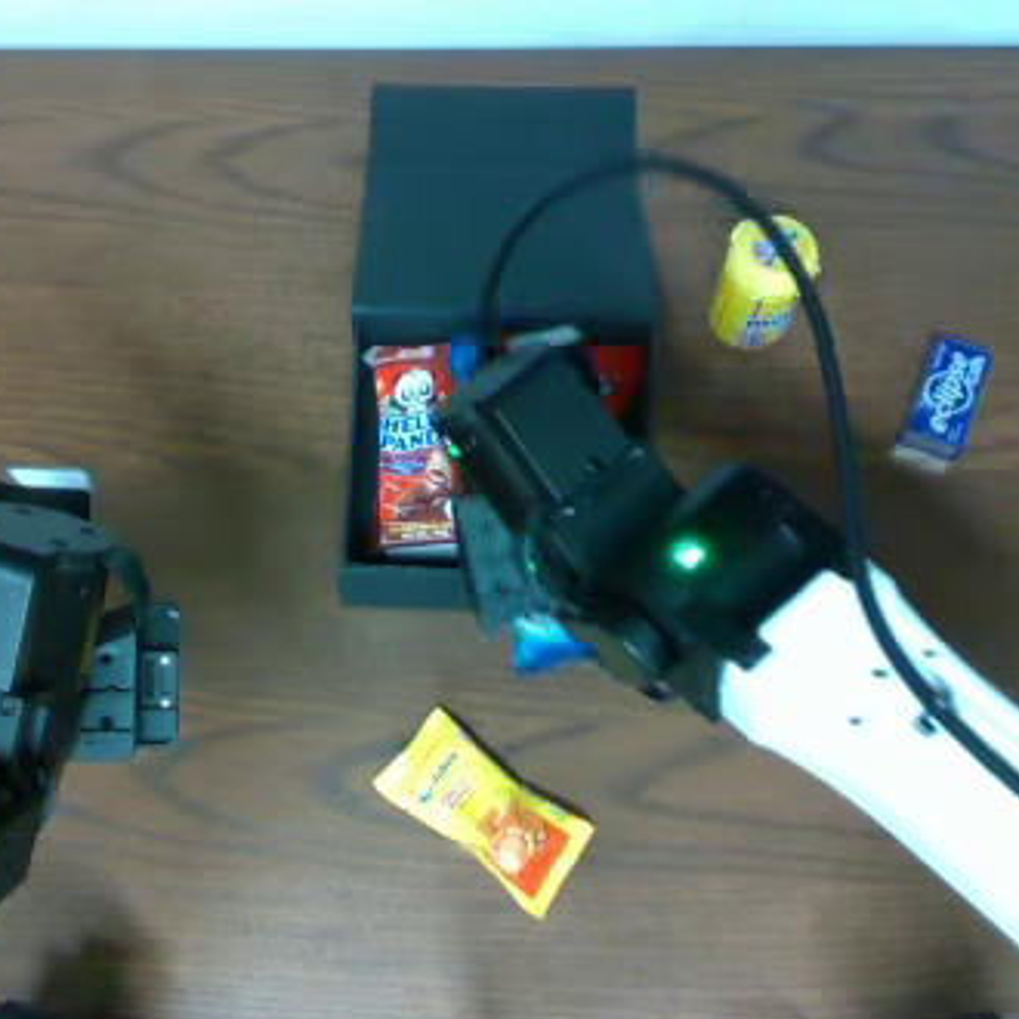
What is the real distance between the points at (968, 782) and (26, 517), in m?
0.340
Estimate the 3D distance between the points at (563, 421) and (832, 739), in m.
0.152
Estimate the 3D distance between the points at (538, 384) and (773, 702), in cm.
14.6
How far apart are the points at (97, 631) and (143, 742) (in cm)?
6.7
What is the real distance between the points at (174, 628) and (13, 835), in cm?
18.2
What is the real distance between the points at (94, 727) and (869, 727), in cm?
33.8
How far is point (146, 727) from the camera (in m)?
0.653
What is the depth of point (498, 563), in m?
0.661
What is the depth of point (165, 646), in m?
0.650
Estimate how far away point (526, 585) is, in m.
0.665
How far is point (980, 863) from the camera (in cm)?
43.8
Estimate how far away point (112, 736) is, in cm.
63.1
